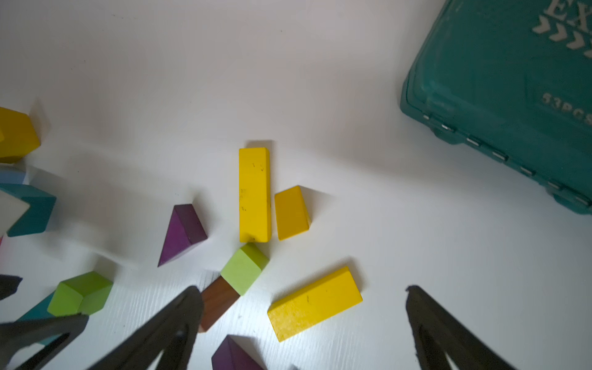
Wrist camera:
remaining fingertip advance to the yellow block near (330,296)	72 millimeters
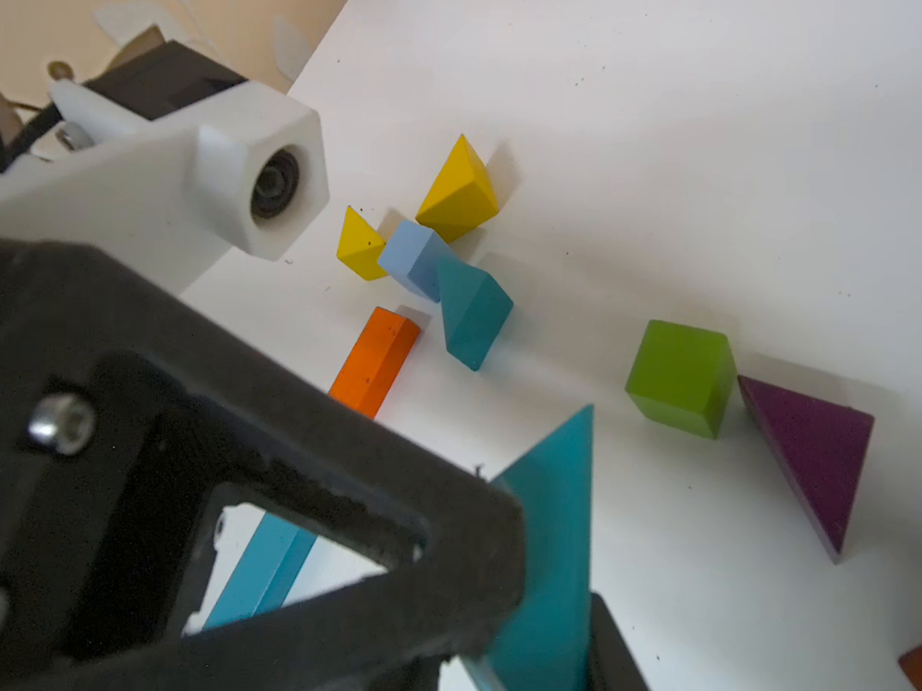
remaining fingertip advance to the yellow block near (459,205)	244 millimeters
